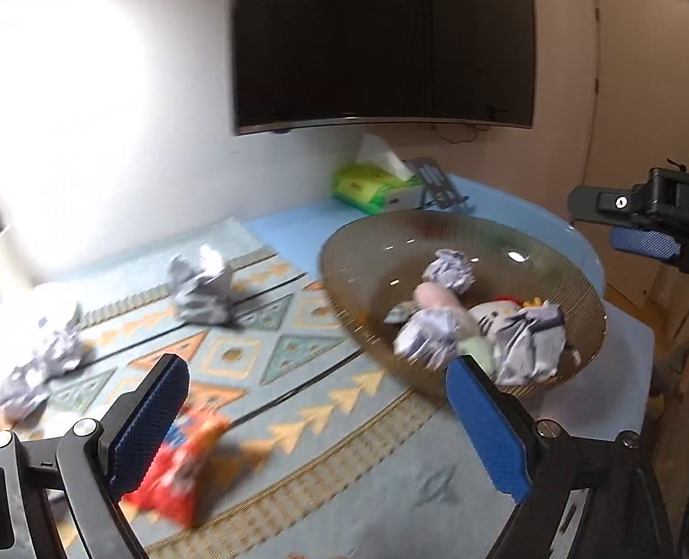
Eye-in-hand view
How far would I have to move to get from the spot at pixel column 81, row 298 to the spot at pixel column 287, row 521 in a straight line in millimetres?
344 millimeters
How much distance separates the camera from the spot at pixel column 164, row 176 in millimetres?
390 millimeters
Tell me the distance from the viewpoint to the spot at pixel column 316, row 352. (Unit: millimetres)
290 millimeters
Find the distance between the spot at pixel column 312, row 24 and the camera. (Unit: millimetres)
319 millimeters
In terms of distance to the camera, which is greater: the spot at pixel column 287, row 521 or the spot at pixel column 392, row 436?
The spot at pixel column 392, row 436
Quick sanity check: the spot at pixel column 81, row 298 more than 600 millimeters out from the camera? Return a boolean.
False
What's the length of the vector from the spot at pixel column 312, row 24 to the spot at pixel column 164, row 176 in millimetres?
278 millimeters
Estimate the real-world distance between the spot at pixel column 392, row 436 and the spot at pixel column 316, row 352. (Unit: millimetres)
103 millimeters
